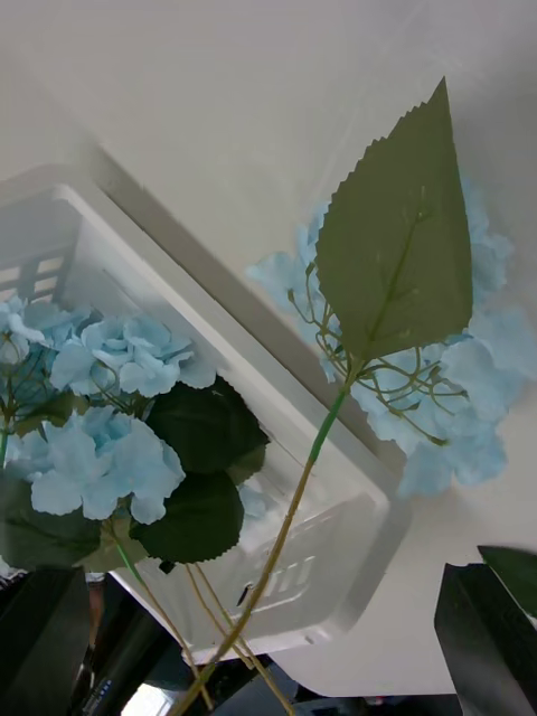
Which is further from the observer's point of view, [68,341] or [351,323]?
[68,341]

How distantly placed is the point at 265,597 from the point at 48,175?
0.36 meters

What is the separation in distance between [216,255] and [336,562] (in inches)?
9.27

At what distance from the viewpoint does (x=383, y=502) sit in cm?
30.0

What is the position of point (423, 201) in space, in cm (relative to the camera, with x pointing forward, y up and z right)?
(18.5, 6.6, 6.6)

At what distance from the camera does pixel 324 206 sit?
257 millimetres

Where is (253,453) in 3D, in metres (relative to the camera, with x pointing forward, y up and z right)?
(0.378, -0.082, -0.011)

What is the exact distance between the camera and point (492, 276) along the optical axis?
233mm

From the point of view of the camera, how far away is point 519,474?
288 mm

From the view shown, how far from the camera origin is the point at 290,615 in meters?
0.30

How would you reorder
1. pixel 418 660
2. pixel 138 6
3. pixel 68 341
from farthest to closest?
pixel 418 660 > pixel 68 341 > pixel 138 6

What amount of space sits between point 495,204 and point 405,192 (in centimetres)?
6.7

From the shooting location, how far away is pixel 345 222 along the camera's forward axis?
0.21 m

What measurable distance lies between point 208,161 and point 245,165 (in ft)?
0.10

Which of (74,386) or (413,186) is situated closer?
(413,186)

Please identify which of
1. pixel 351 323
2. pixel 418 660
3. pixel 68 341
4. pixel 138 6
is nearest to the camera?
pixel 351 323

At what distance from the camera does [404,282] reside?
202mm

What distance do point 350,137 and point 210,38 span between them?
10.2 cm

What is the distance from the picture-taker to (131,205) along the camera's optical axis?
34.4 cm

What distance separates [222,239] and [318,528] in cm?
24.6

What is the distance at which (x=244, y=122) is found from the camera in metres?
0.27

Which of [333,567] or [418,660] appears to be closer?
[333,567]

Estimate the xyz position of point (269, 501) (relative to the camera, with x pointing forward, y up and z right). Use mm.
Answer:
(417, -137, 3)
